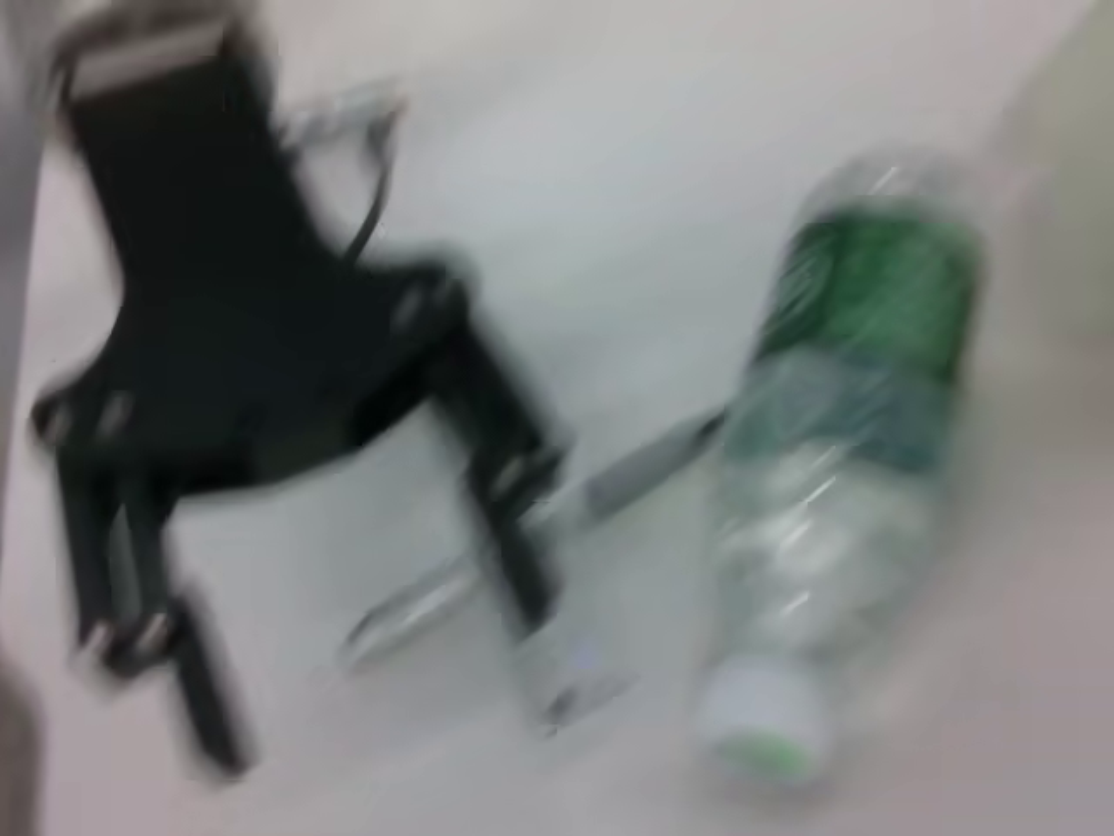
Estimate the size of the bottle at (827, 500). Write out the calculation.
True span ≈ 17.6 cm
Edge pixels: (784, 784), (881, 157)
Span in the image = sqrt((881 - 784)^2 + (784 - 157)^2) = 634 px
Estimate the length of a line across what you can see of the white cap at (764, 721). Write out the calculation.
True span ≈ 3.1 cm
Edge pixels: (697, 721), (832, 721)
Span in the image = 832 - 697 = 135 px
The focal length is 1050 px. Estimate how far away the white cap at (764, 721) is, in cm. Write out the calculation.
Depth = focal length * true span / span in the image = 1050 * 3.1 / 135 = 24.1 cm
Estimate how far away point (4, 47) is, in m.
0.63
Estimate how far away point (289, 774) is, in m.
0.31
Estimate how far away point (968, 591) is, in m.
0.29
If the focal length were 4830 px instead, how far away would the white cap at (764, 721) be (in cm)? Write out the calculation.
Depth = focal length * true span / span in the image = 4830 * 3.1 / 135 = 110.9 cm
